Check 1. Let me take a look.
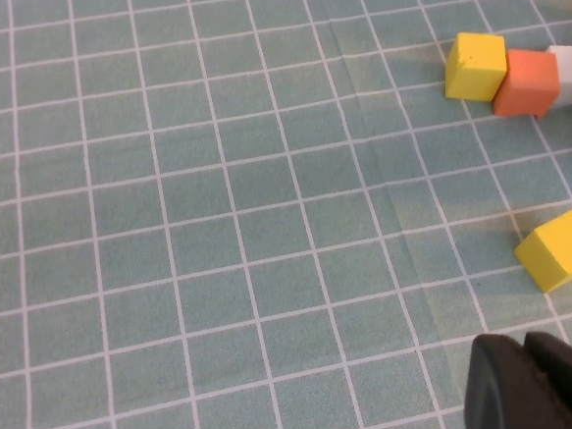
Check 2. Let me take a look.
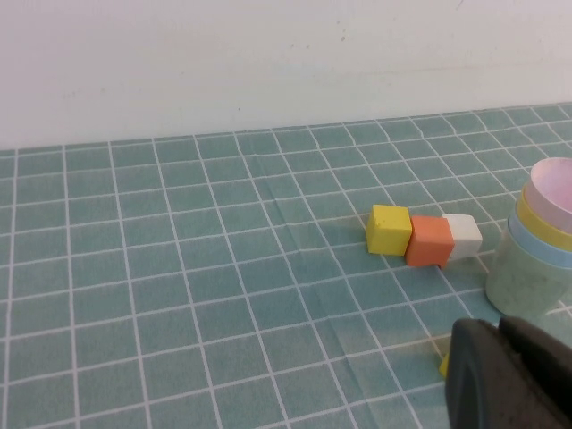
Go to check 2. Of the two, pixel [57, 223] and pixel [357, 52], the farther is pixel [357, 52].
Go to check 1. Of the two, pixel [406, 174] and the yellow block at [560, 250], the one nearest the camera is the yellow block at [560, 250].
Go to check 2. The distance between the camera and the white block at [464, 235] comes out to 529 mm.
